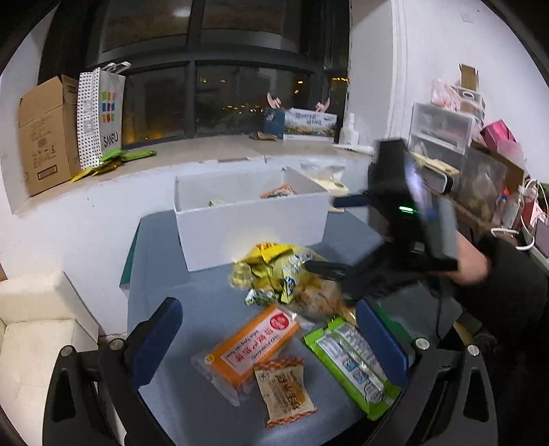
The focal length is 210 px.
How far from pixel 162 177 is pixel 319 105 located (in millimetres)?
848

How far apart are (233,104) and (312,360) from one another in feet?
3.673

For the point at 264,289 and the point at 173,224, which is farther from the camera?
the point at 173,224

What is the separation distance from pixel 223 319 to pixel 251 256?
0.335 ft

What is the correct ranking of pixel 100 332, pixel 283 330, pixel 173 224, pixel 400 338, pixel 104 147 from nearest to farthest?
pixel 400 338 → pixel 283 330 → pixel 173 224 → pixel 104 147 → pixel 100 332

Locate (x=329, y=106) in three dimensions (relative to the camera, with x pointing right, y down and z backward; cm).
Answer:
(33.3, -74.9, -100.6)

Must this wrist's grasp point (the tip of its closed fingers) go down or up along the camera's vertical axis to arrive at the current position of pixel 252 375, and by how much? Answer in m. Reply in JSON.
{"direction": "down", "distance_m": 0.124}

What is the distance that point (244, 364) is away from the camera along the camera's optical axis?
214 mm

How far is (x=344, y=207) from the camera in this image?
27.6 centimetres

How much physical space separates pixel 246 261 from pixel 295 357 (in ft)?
0.543

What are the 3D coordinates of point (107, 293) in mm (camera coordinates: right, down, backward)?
(-595, 205, -582)

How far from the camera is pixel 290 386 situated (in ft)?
0.609

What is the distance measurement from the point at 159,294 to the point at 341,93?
1206mm

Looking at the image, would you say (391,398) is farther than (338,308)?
No

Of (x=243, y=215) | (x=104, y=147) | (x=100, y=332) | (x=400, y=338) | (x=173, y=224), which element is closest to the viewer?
(x=400, y=338)

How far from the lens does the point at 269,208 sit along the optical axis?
13.71 inches

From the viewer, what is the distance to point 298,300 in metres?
0.311

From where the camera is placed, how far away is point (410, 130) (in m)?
0.752

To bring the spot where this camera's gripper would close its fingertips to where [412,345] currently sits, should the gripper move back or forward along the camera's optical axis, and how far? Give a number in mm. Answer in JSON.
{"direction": "back", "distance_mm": 68}

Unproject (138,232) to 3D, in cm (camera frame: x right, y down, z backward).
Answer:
(-32.9, -1.2, -45.2)

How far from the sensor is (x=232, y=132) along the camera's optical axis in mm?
1010

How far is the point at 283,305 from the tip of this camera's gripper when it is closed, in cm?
18.8

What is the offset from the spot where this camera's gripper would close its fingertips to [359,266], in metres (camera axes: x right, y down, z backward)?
(0.085, -0.007, -0.057)

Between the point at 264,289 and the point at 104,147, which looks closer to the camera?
the point at 264,289

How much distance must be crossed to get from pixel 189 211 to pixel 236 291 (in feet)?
0.475

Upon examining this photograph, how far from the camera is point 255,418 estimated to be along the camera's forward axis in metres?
0.168

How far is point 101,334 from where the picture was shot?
653 millimetres
